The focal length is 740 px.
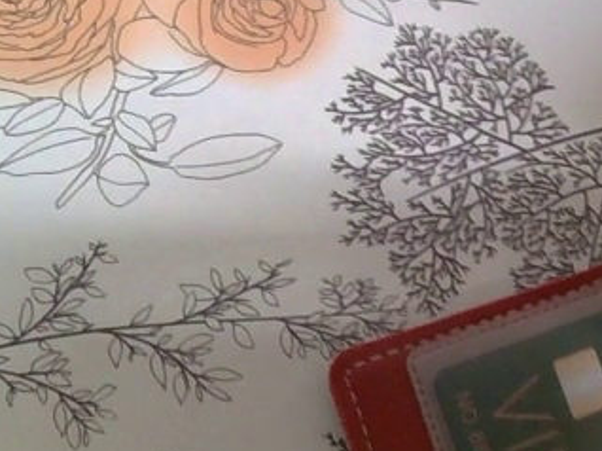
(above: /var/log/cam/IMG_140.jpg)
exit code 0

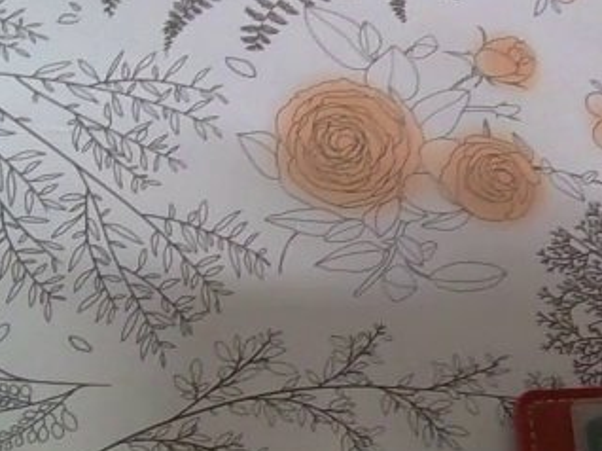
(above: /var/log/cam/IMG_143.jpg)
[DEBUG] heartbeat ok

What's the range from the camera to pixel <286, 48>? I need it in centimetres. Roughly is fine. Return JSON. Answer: {"estimate_cm": 21}
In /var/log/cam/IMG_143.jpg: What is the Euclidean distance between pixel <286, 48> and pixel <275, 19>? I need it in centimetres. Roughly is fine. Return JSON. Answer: {"estimate_cm": 1}
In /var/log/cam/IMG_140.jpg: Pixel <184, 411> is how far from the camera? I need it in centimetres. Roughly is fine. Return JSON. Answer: {"estimate_cm": 13}
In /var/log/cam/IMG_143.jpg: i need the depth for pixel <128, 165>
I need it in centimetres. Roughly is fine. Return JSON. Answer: {"estimate_cm": 20}
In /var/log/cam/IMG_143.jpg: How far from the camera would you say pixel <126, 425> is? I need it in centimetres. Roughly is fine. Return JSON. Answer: {"estimate_cm": 17}
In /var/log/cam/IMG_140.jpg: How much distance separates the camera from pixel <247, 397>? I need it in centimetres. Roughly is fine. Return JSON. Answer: {"estimate_cm": 13}
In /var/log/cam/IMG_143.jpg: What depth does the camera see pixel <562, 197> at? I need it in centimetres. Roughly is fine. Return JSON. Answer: {"estimate_cm": 20}
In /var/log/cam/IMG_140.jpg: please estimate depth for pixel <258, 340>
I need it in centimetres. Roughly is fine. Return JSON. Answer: {"estimate_cm": 14}
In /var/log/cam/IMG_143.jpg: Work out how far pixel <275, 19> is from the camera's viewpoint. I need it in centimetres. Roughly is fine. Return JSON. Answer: {"estimate_cm": 22}
